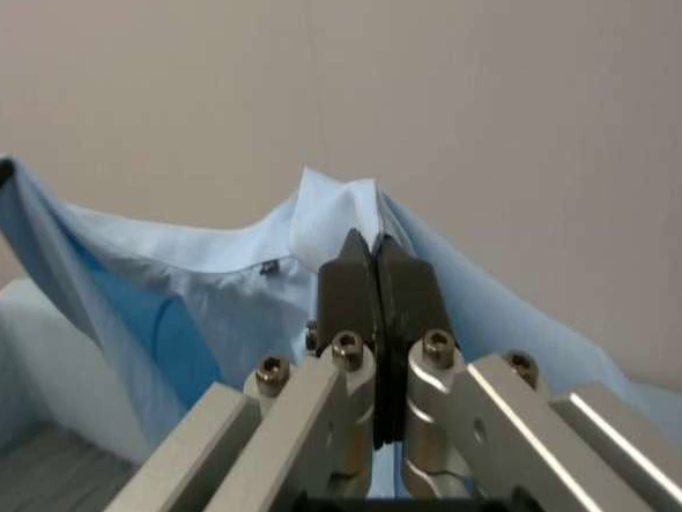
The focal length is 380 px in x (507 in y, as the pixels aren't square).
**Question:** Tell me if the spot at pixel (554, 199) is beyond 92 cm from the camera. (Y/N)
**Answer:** N

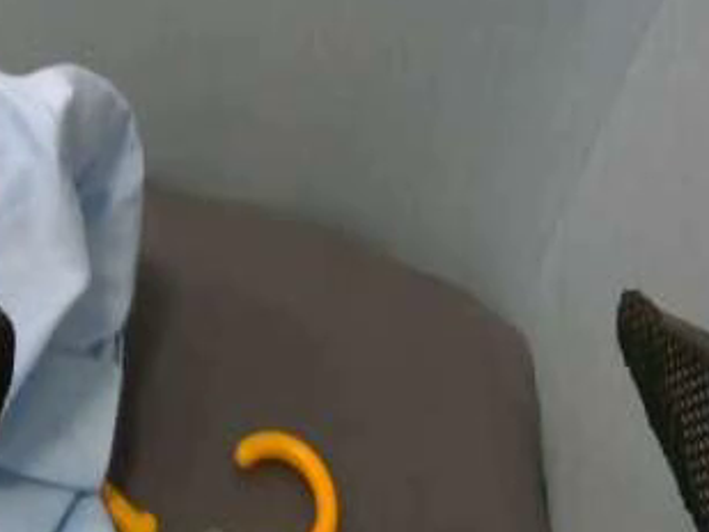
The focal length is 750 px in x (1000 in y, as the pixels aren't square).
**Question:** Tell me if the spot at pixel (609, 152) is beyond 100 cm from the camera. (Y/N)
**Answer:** N

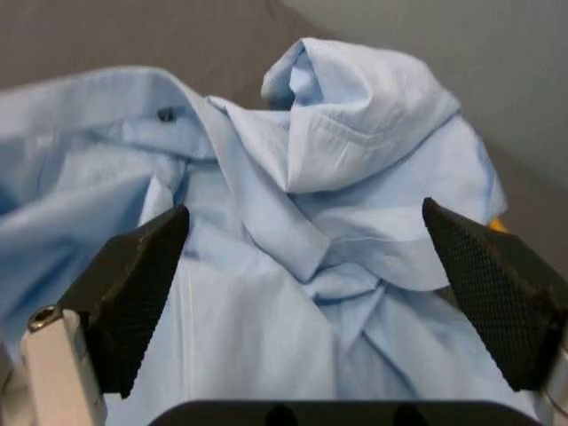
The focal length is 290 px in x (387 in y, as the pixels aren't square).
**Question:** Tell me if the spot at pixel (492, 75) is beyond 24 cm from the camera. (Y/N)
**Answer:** Y

